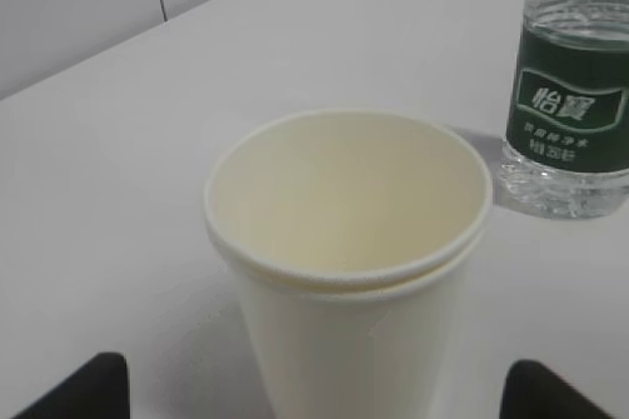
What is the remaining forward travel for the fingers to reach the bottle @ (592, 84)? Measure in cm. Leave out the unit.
14

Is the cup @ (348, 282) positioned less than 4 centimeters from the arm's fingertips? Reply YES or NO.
YES

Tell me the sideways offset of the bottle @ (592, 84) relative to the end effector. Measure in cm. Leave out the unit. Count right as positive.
11

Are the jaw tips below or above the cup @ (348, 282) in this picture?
below

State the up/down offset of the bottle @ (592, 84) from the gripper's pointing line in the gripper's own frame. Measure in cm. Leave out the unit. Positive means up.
3

